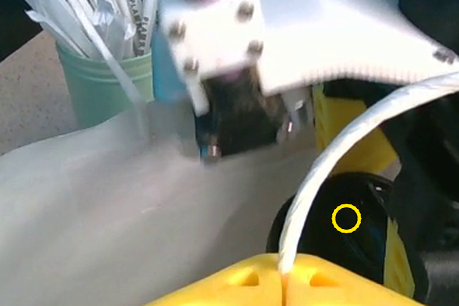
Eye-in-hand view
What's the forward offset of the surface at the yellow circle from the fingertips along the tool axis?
9.1 cm
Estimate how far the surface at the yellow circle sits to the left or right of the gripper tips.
right: 2.6 cm
